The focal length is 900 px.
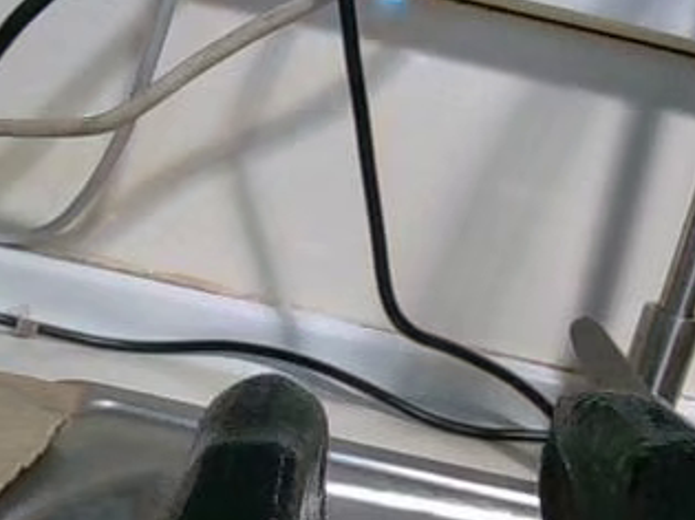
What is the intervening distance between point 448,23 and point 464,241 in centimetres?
10.7

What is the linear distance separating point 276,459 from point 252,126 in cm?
38.4

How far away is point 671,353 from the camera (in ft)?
1.250

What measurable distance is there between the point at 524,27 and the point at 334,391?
0.203m

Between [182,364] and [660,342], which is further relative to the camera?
[182,364]

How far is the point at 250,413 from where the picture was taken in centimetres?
8.9

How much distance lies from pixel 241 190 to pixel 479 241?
0.411ft

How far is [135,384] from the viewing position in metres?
0.411

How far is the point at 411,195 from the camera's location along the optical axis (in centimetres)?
45.0

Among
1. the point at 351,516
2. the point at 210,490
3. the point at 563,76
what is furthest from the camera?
the point at 563,76

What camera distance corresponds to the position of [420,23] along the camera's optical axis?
1.422 feet

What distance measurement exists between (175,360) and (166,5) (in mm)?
171

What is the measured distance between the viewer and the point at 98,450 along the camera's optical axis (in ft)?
1.105

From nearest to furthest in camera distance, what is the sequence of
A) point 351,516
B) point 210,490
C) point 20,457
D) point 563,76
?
point 210,490 → point 20,457 → point 351,516 → point 563,76

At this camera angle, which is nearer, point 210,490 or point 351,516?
point 210,490

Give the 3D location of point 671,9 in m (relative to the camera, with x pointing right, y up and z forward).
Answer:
(0.144, 0.111, 0.394)

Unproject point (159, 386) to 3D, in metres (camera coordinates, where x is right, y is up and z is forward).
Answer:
(-0.089, -0.060, 0.413)

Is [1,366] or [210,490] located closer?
[210,490]

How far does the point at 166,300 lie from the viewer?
46.2cm

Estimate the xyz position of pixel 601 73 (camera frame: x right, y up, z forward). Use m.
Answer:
(0.124, 0.090, 0.432)

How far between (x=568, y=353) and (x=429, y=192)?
0.113 m

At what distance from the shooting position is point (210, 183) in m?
0.456

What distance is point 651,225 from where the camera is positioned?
0.441 m
